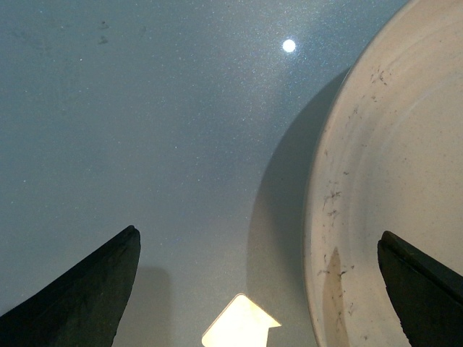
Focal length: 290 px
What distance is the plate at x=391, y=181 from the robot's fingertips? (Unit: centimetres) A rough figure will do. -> 7 centimeters.
